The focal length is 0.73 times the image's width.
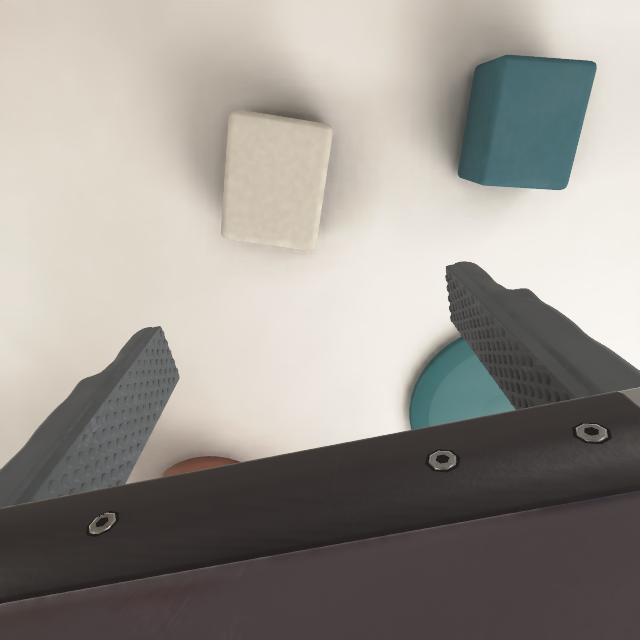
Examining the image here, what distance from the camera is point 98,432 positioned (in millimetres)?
126

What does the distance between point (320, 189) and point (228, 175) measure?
55 millimetres

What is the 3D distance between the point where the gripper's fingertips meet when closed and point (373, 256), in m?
0.176

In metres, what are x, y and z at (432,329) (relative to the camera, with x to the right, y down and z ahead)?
(0.089, 0.007, 0.373)

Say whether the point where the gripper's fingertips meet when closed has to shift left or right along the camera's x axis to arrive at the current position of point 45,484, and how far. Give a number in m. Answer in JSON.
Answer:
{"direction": "left", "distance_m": 0.055}

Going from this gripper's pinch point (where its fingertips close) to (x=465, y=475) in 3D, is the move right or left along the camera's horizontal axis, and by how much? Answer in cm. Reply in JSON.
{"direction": "right", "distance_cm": 2.4}

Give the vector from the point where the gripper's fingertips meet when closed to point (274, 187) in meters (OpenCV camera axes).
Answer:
(-0.022, -0.080, 0.095)

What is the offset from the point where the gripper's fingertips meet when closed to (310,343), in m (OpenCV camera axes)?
(-0.003, 0.017, 0.189)

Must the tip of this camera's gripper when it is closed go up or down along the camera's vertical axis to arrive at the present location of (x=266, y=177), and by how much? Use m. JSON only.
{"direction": "up", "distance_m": 0.085}

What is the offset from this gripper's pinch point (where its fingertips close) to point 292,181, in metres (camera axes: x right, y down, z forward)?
(-0.011, -0.083, 0.094)

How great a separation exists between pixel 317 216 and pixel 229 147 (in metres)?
0.064

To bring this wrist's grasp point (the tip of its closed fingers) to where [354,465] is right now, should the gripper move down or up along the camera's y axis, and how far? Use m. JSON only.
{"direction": "down", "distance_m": 0.020}

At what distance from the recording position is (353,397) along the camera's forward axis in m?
0.394

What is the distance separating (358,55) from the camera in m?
0.300

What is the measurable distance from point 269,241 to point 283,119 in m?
0.070

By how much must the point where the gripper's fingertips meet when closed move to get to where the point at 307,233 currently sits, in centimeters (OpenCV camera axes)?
(-0.3, -5.5, 10.6)

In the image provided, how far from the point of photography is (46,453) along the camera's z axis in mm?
112

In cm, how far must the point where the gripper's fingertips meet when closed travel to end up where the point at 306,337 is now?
18.8

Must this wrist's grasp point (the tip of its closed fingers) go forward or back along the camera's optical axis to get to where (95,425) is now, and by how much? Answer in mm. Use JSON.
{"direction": "back", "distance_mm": 59}

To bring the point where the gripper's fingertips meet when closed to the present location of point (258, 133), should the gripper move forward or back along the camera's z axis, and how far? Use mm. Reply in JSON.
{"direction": "forward", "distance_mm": 84}
